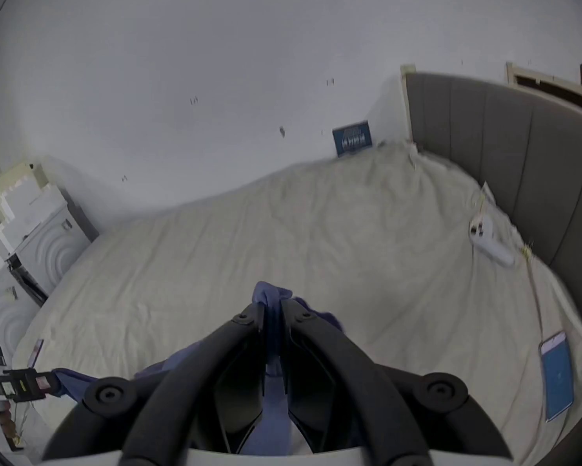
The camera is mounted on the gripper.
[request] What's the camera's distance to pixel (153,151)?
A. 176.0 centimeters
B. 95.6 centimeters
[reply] B
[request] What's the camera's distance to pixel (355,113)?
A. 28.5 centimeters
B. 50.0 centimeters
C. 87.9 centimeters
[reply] C
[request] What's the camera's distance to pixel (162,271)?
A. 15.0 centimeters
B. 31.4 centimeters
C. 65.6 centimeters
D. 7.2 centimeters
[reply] C
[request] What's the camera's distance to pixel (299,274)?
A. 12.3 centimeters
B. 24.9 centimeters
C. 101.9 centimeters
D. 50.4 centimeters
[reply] D
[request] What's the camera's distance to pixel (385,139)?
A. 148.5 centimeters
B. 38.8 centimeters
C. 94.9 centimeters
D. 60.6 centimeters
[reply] C
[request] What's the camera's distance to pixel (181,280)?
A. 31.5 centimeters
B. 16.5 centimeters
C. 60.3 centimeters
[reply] C
